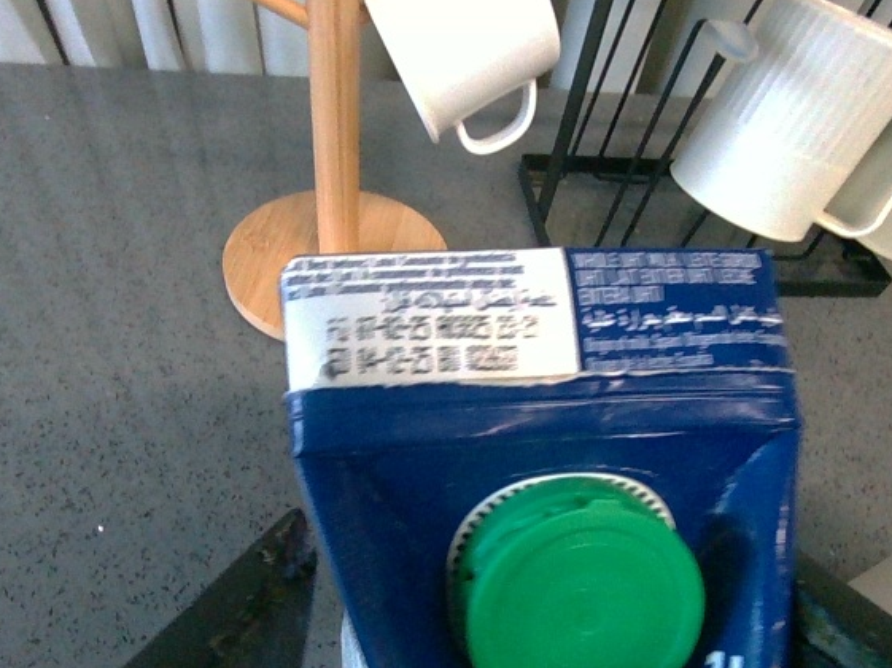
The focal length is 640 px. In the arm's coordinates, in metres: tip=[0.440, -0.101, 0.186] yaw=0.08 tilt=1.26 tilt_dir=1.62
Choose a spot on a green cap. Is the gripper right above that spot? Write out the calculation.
Green cap: pixel (579, 594)
Where the gripper would land: (502, 518)
Error right in the picture ≈ 0.002 m
Error up in the picture ≈ -0.022 m
Picture right, in the arm's axes = (cos(yaw), sin(yaw)) = (cos(0.08), sin(0.08)) = (0.997, 0.080)
Picture up, in the arm's axes = (-sin(yaw), cos(yaw)) = (-0.080, 0.997)
Move = error right · picture right + error up · picture up = 0.002 · (0.997, 0.080) + (-0.022) · (-0.080, 0.997) = (0.004, -0.022) m
Target = tip + move = (0.440, -0.101) + (0.004, -0.022) = (0.444, -0.123) m
Distance to move = √(0.004² + (-0.022)²) = 0.022 m
Lined up (within 0.02 m)? 0.022 ≥ 0.02, so no
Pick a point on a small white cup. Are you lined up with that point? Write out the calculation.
Small white cup: pixel (798, 113)
Where the gripper would land: (502, 518)
Error right in the picture ≈ 0.160 m
Error up in the picture ≈ 0.243 m
Picture right, in the arm's axes = (cos(yaw), sin(yaw)) = (cos(0.08), sin(0.08)) = (0.997, 0.080)
Picture up, in the arm's axes = (-sin(yaw), cos(yaw)) = (-0.080, 0.997)
Move = error right · picture right + error up · picture up = 0.160 · (0.997, 0.080) + 0.243 · (-0.080, 0.997) = (0.140, 0.255) m
Target = tip + move = (0.440, -0.101) + (0.140, 0.255) = (0.580, 0.154) m
Distance to move = √(0.140² + 0.255²) = 0.291 m
Lined up (within 0.02 m)? 0.291 ≥ 0.02, so no
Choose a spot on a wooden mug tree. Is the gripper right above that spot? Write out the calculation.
Wooden mug tree: pixel (336, 217)
Where the gripper would land: (502, 518)
Error right in the picture ≈ -0.055 m
Error up in the picture ≈ 0.234 m
Picture right, in the arm's axes = (cos(yaw), sin(yaw)) = (cos(0.08), sin(0.08)) = (0.997, 0.080)
Picture up, in the arm's axes = (-sin(yaw), cos(yaw)) = (-0.080, 0.997)
Move = error right · picture right + error up · picture up = -0.055 · (0.997, 0.080) + 0.234 · (-0.080, 0.997) = (-0.074, 0.229) m
Target = tip + move = (0.440, -0.101) + (-0.074, 0.229) = (0.366, 0.128) m
Distance to move = √((-0.074)² + 0.229²) = 0.241 m
Lined up (within 0.02 m)? 0.241 ≥ 0.02, so no
